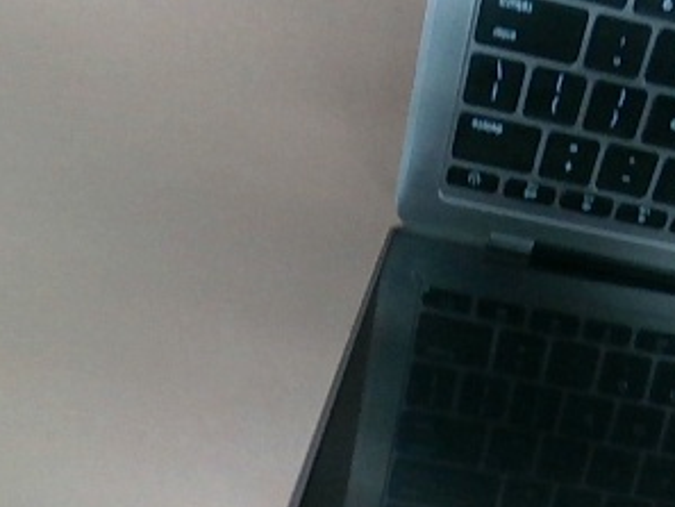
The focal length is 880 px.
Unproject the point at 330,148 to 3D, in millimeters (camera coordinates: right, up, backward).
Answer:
(-1, 33, -296)

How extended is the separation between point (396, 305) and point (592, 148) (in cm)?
8.6

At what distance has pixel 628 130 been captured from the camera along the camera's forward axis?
26.9 cm

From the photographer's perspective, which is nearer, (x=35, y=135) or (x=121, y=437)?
(x=35, y=135)

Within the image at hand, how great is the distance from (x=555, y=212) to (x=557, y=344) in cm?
6.6

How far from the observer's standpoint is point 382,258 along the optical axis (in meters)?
0.275

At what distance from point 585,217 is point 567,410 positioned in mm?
105

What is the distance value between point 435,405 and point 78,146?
17.6 centimetres

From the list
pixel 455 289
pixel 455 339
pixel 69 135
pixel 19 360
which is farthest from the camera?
pixel 19 360

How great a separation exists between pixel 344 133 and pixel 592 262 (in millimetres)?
92

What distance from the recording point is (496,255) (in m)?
0.294

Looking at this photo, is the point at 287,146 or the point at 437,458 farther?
the point at 287,146

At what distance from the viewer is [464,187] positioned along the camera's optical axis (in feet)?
0.946

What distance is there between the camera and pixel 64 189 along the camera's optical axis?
0.321 meters

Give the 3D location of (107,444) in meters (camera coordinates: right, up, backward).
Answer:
(-0.095, -0.080, -0.375)

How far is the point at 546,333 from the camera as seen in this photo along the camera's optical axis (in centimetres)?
24.0

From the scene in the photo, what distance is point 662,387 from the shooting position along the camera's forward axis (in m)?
0.216

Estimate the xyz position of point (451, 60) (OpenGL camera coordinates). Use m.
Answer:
(0.035, 0.057, -0.271)

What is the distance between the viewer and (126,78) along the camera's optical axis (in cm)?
29.8

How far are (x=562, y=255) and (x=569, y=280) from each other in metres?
0.010

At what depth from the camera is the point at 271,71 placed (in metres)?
0.288

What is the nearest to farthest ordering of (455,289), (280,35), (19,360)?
(455,289)
(280,35)
(19,360)

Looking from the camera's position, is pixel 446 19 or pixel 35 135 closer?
pixel 446 19
